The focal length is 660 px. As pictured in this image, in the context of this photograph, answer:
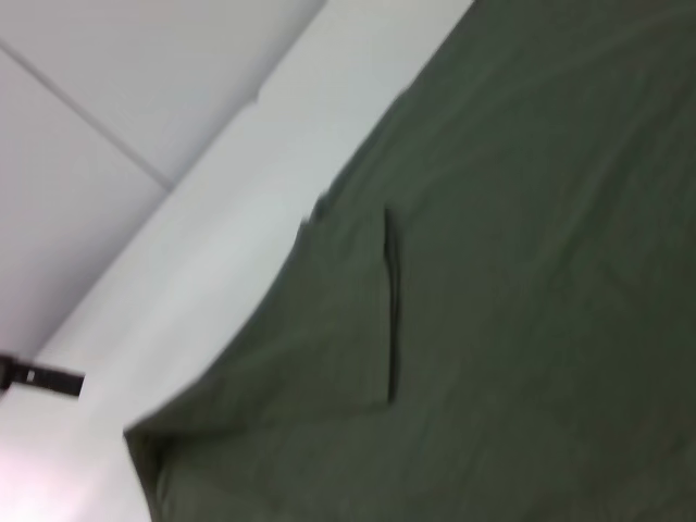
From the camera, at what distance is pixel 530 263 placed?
431 millimetres

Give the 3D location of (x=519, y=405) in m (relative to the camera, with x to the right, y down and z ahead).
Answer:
(0.094, 0.081, 0.377)

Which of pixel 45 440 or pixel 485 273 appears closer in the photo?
pixel 485 273

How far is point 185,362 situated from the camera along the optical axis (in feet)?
2.02

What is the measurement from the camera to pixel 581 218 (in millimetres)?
429

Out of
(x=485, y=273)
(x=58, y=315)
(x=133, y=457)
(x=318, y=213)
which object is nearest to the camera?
(x=485, y=273)

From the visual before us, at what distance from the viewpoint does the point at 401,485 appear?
392mm

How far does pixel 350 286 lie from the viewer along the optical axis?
520mm

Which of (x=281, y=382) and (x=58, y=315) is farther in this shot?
(x=58, y=315)

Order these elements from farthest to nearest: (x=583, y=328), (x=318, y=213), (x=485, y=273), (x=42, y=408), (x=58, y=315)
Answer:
(x=58, y=315) → (x=42, y=408) → (x=318, y=213) → (x=485, y=273) → (x=583, y=328)

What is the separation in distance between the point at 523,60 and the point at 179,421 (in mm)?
412

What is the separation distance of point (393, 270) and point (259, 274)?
17.0 cm

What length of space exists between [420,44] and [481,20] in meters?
0.07

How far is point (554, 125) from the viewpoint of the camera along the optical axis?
0.50 m

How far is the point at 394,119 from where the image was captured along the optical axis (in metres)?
0.63

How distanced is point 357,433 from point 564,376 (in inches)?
5.55

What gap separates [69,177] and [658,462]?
0.72 m

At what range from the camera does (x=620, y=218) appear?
1.348ft

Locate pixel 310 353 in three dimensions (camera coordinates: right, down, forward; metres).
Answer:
(-0.034, 0.070, 0.502)

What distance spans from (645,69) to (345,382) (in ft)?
1.02

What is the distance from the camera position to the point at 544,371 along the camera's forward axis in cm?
37.9

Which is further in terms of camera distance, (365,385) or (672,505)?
(365,385)

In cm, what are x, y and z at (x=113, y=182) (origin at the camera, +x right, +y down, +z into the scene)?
(-30.6, -10.3, 84.3)
